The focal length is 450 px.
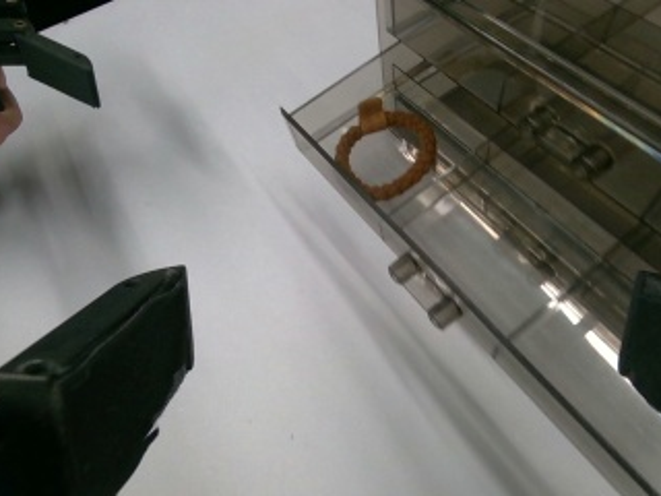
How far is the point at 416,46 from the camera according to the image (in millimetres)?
214

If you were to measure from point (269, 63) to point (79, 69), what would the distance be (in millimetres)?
148

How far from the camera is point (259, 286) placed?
0.817 feet

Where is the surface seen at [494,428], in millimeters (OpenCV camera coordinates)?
(72, 79, 192)

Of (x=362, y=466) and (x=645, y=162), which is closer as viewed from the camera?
(x=645, y=162)

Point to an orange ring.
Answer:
(387, 151)

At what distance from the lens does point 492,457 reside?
7.34 inches

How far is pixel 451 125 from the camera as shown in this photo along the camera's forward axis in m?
0.226

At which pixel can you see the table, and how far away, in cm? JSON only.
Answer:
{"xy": [263, 342], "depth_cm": 23.3}

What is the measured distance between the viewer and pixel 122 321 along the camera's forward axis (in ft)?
0.231

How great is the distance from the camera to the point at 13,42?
0.231 m

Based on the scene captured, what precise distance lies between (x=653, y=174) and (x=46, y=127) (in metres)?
0.385

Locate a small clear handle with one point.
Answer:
[422,296]

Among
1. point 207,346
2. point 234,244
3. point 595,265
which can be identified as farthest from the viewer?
point 234,244

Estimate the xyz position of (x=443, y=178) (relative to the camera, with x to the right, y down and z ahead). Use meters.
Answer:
(0.066, -0.040, 0.259)

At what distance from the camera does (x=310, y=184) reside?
27.7 centimetres

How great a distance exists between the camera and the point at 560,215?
0.193m

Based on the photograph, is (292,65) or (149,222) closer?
(149,222)

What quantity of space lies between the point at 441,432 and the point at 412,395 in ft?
0.066

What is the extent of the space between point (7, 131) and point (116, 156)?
65 mm

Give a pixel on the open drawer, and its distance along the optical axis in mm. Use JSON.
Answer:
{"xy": [500, 300], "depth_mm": 219}
